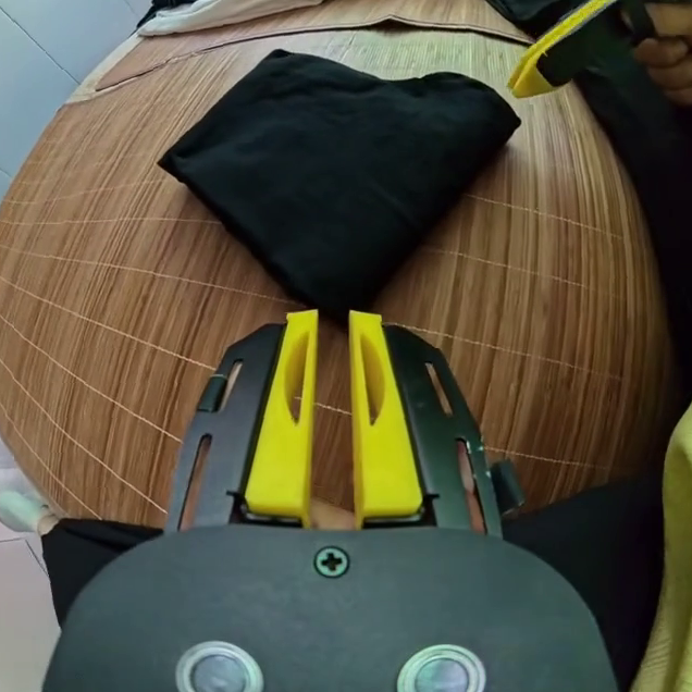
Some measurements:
Give me the range from the camera to the point at x=406, y=96. Answer in centimetres.
25.6
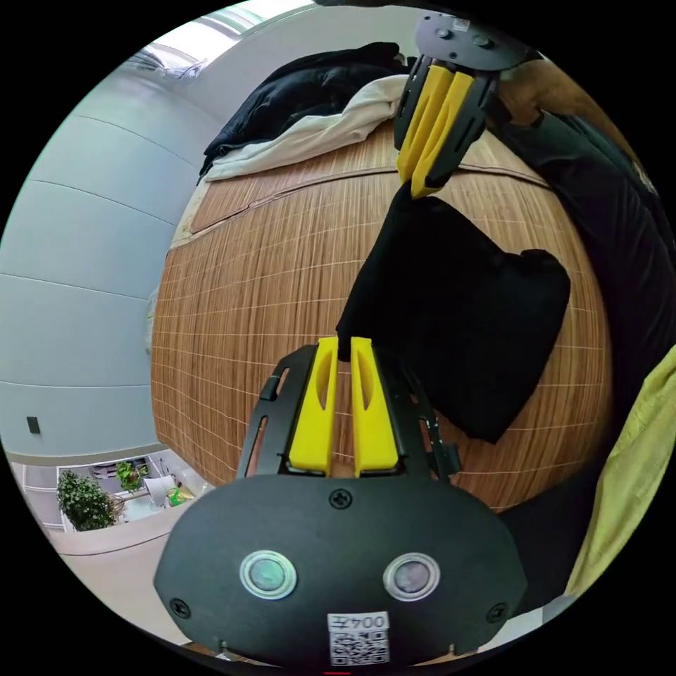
Give me the range from the camera to the point at x=230, y=414. Answer in centimetres.
45.3
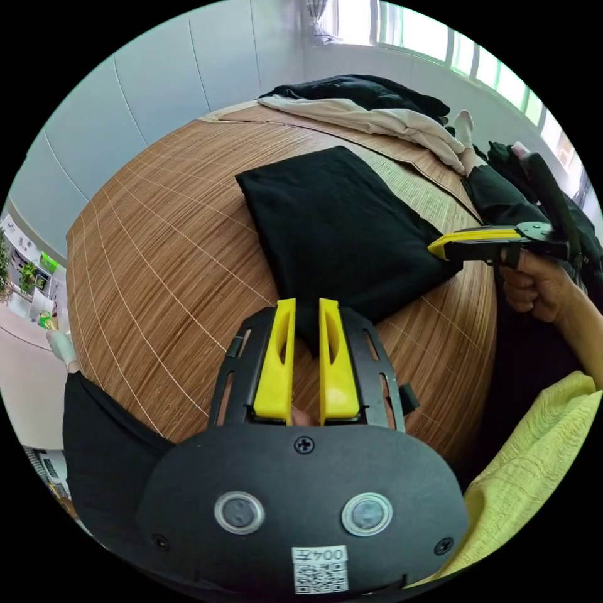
Give me the range from the camera to the point at x=424, y=208. Answer in centimetres.
28.4
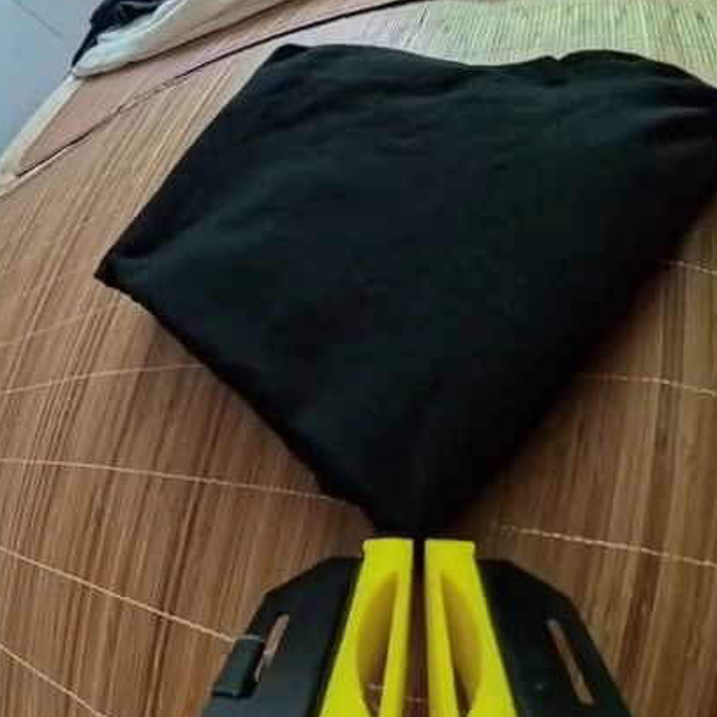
Give me the range from the camera to the point at x=9, y=603. Answer in centimetres.
32.7
